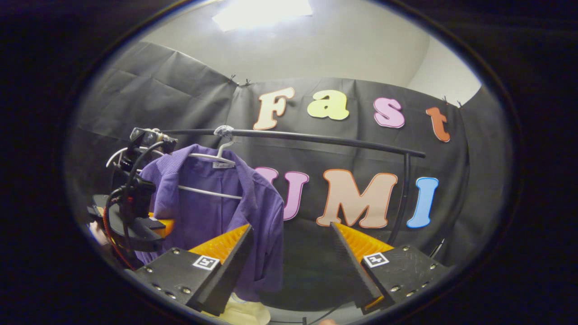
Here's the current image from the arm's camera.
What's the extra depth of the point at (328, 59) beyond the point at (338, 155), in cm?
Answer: approx. 14.5 centimetres
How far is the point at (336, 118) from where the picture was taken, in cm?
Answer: approx. 71.8 centimetres
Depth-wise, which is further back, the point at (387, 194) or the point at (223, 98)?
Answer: the point at (223, 98)
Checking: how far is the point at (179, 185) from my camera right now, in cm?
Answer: approx. 24.0 centimetres
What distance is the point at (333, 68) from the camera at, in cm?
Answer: approx. 81.5 centimetres
